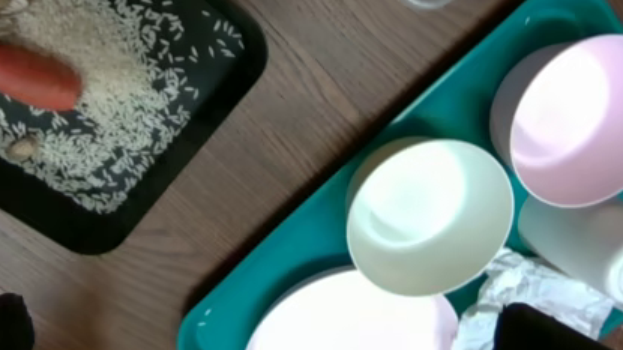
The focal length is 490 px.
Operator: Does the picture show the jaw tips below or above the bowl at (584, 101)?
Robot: below
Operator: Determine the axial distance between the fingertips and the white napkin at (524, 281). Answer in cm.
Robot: approx. 22.5 cm
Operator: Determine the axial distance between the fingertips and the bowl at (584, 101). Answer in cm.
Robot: approx. 26.8 cm
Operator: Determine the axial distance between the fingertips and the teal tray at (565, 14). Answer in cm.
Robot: approx. 27.9 cm
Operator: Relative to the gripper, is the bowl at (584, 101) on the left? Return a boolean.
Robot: false
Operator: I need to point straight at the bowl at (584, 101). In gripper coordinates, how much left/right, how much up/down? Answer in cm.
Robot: right 23.7 cm, then down 5.4 cm
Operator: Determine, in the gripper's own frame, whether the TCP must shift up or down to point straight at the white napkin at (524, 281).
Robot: down
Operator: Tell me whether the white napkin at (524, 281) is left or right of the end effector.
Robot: right
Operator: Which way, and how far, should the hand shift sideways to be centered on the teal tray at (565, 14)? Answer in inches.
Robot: right 8.4 in
